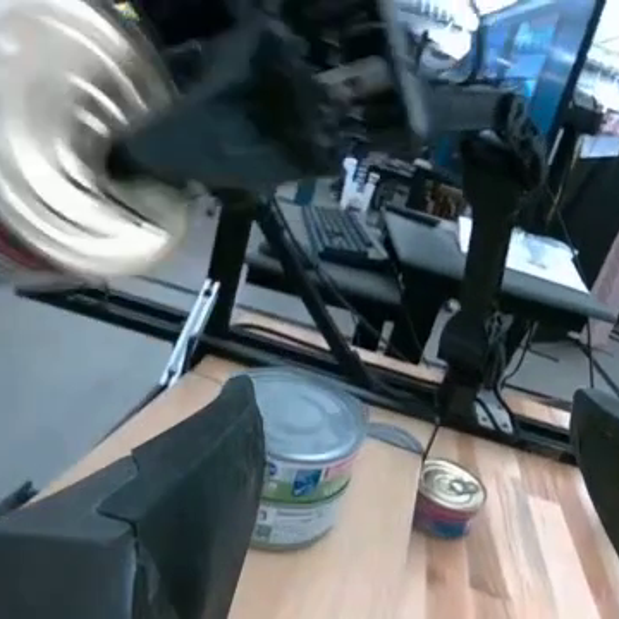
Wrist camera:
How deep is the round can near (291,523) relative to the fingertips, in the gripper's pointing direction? 13.9cm
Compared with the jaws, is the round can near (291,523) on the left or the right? left
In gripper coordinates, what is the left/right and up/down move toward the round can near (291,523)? left: 5.5cm, then down: 15.1cm
